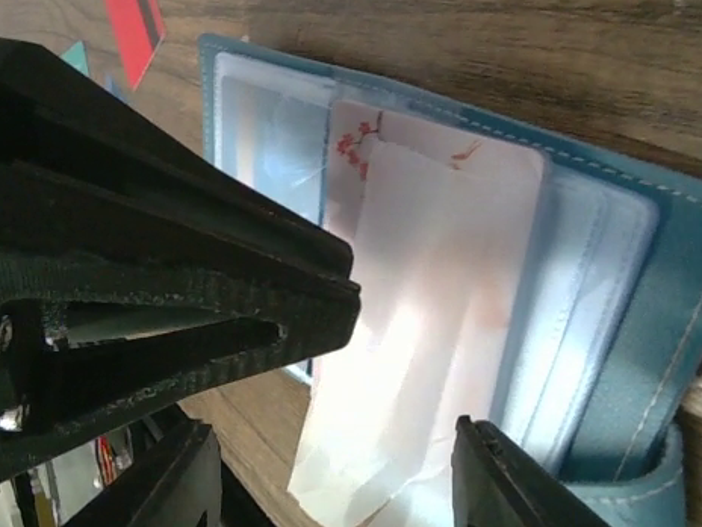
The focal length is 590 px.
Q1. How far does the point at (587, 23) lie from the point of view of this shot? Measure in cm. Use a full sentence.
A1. The camera is separated from the point at (587, 23) by 10.4cm.

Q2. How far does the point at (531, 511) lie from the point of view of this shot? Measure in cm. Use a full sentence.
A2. The camera is separated from the point at (531, 511) by 6.7cm.

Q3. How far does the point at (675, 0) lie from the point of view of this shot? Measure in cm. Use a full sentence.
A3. The camera is separated from the point at (675, 0) by 9.3cm.

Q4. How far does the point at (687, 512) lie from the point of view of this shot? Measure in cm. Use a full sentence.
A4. The camera is separated from the point at (687, 512) by 11.2cm.

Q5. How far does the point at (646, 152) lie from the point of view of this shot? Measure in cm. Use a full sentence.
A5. The camera is separated from the point at (646, 152) by 10.2cm.

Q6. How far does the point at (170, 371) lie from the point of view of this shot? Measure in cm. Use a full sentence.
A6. The camera is separated from the point at (170, 371) by 11.4cm.

